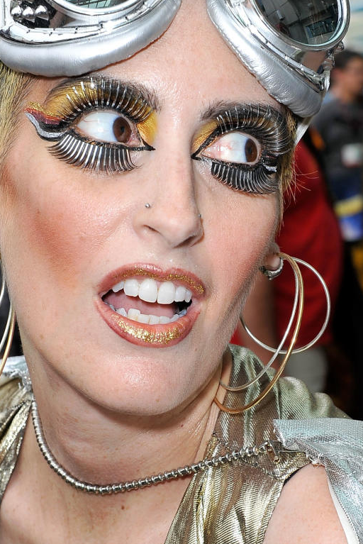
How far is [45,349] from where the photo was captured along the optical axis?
54.0 inches

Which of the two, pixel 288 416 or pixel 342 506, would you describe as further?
pixel 288 416

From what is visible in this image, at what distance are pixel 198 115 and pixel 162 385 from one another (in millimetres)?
362

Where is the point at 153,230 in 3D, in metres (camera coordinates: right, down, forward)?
(-0.04, -0.05, 1.28)

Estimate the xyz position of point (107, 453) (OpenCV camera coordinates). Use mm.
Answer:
(-112, 275, 1494)

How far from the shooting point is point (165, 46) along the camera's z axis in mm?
1310

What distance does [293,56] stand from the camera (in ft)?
4.52

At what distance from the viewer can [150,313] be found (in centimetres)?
131

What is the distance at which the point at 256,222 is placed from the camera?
4.57ft

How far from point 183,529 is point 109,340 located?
29 cm

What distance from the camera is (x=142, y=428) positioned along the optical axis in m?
1.46

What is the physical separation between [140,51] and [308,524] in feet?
2.15

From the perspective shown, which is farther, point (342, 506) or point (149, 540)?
point (149, 540)

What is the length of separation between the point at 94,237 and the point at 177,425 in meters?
0.35

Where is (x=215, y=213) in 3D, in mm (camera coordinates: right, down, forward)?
(47, -80, 1350)

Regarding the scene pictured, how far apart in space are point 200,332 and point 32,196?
30 centimetres

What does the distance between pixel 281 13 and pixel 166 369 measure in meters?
0.52

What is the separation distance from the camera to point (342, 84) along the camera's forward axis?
25.3ft

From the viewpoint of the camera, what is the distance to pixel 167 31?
1315 mm

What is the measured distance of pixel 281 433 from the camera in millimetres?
1415
